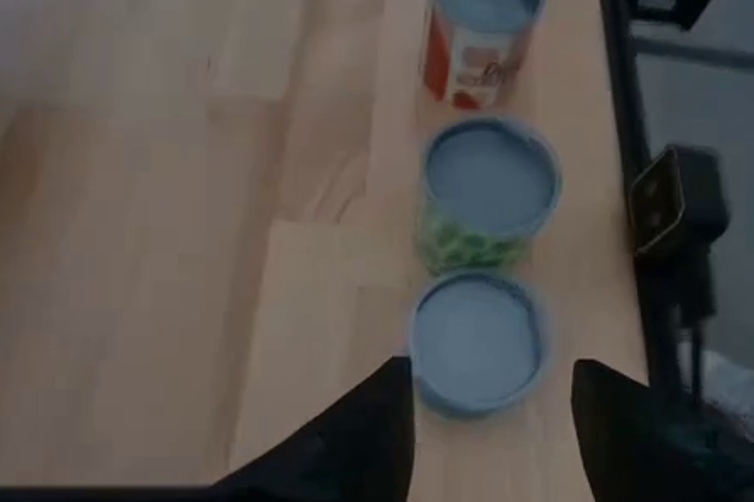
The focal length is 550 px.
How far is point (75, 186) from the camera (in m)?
0.274
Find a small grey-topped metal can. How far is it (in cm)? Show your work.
Pixel: (491, 171)
Edge pixels: (488, 117), (488, 267)
Span in pixels = 267 − 117 = 150 px
True span ≈ 7.1 cm
Distance = focal length × true span / span in pixels = 550 × 7.1 / 150 = 26.0 cm
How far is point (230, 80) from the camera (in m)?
0.314
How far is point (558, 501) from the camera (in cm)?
24.6
